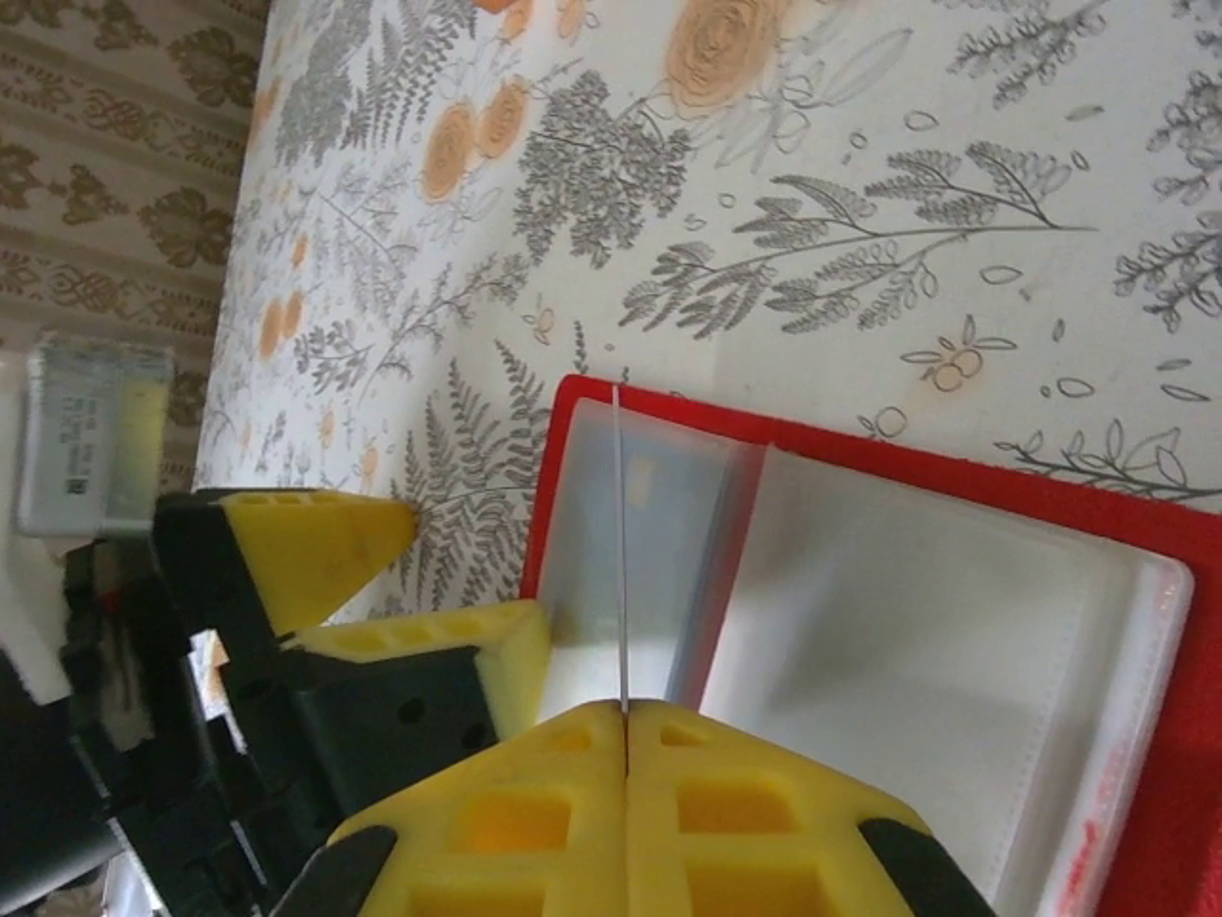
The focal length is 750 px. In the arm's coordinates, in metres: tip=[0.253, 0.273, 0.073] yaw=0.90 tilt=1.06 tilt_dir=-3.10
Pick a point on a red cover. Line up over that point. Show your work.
Red cover: pixel (1169, 858)
Where the gripper would land: (876, 718)
Error right in the picture ≈ 0.039 m
Error up in the picture ≈ -0.016 m
Picture right, in the arm's axes = (cos(yaw), sin(yaw)) = (cos(0.90), sin(0.90)) = (0.622, 0.783)
Picture up, in the arm's axes = (-sin(yaw), cos(yaw)) = (-0.783, 0.622)
Move = error right * picture right + error up * picture up = 0.039 * (0.622, 0.783) + (-0.016) * (-0.783, 0.622) = (0.037, 0.021) m
New position = tip + move = (0.253, 0.273) + (0.037, 0.021) = (0.290, 0.294) m
Length of the move = sqrt(0.037^2 + 0.021^2) = 0.043 m
Lined up before the move (within 0.02 m)? 0.043 >= 0.02, so no
